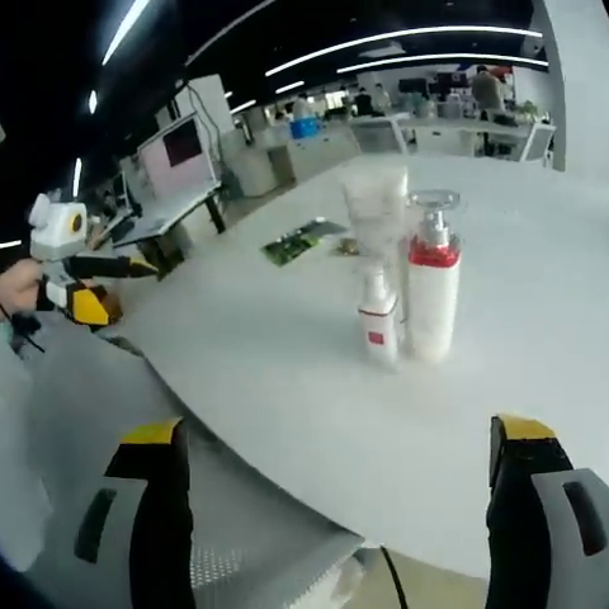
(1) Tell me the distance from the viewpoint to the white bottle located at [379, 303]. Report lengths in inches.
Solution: About 8.3 inches from the camera.
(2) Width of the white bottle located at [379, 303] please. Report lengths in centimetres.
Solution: About 3.1 centimetres, judging by the image.
